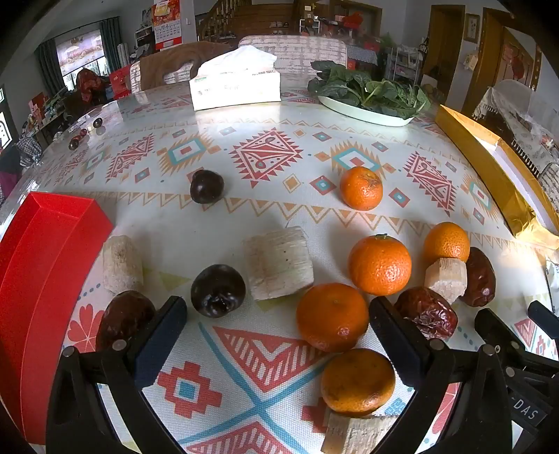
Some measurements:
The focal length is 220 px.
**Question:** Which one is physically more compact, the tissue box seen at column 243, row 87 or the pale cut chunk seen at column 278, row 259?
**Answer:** pale cut chunk

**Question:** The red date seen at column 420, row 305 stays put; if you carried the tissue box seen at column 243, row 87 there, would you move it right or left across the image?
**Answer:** right

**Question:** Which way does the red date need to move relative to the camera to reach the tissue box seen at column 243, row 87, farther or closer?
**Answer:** farther

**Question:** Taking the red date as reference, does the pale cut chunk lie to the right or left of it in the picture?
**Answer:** left

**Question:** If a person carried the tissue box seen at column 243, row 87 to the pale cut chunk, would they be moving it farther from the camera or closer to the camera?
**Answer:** closer

